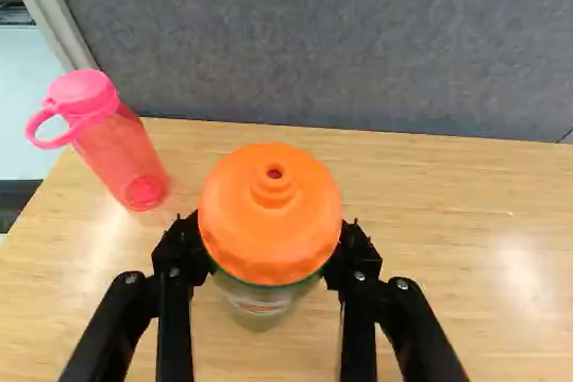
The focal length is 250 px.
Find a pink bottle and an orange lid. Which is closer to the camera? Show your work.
Pink bottle: pixel (105, 133), depth ≈ 23.1 cm
Orange lid: pixel (269, 211), depth ≈ 10.4 cm
Depths: 10.4 < 23.1
Closer: orange lid
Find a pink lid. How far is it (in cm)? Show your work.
Pixel: (82, 96)
Endpoints: (51, 83), (81, 128)
Size in pixels = √((81 - 51)² + (128 - 83)²) = 54 px
Actual size ≈ 4.7 cm
Depth = focal length · actual size / size in pixels = 250 · 4.7 / 54 = 21.8 cm
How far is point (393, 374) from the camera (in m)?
0.232
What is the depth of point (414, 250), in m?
0.306
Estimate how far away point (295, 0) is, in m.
0.307
